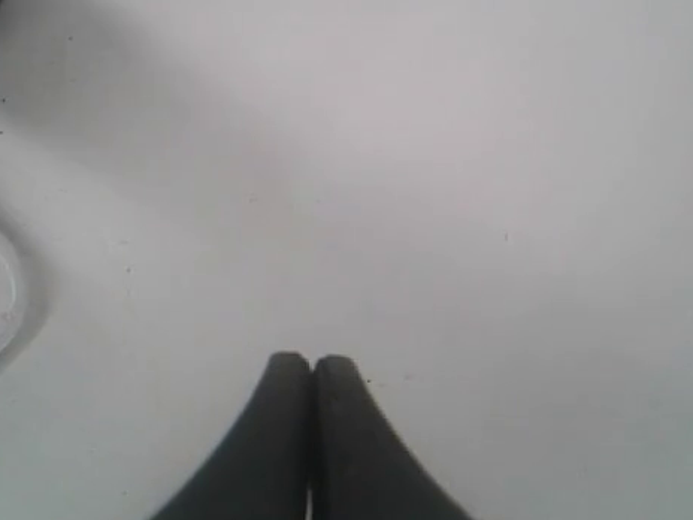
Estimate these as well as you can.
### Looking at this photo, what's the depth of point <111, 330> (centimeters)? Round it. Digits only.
31

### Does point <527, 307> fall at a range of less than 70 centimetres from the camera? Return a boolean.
true

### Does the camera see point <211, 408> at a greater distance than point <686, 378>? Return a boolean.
false

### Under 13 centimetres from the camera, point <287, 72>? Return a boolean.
false

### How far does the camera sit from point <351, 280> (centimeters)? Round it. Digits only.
33

